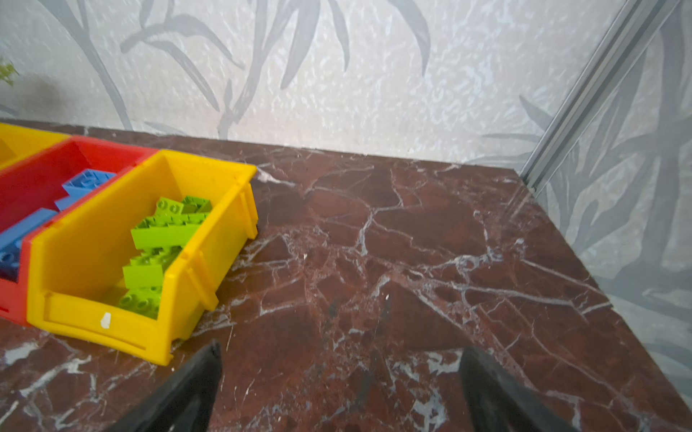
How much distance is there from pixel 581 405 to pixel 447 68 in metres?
0.412

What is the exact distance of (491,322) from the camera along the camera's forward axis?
24.3 centimetres

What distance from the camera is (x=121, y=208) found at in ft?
0.781

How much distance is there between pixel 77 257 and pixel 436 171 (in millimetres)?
463

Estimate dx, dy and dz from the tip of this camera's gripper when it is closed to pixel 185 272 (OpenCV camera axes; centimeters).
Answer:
(-11.3, -1.2, 8.9)

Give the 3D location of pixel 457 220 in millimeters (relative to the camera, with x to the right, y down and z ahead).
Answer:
(170, 4, 344)

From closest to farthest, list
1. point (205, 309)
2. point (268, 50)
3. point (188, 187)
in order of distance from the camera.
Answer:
point (205, 309) < point (188, 187) < point (268, 50)

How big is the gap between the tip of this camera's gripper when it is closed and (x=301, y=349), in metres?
0.141

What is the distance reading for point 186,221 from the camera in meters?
0.251

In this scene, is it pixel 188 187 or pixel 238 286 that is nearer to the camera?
pixel 238 286

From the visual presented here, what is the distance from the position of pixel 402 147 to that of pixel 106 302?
46.6 cm

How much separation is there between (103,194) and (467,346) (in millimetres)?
361

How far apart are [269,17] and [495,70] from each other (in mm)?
359

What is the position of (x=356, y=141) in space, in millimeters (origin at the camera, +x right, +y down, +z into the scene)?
(37, -138, 473)

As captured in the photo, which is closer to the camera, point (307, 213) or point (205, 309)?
point (205, 309)

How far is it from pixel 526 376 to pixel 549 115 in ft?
1.300

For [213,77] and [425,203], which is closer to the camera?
[425,203]

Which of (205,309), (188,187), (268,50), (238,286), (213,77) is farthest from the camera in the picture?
(213,77)

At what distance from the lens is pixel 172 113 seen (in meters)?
0.480

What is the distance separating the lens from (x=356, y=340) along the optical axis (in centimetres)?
22.5

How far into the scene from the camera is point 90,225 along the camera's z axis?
0.213 metres

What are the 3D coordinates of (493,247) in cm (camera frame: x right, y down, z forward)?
(20.2, 3.6, 31.3)

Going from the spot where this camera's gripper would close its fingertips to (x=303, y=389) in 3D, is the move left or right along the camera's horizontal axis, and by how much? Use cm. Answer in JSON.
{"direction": "left", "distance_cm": 2.6}

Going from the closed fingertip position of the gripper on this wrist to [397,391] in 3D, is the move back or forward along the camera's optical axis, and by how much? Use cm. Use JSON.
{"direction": "forward", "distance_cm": 10.4}

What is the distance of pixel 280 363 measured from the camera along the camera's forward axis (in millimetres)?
209

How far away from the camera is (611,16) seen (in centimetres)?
33.1

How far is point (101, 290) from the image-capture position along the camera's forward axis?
0.753 ft
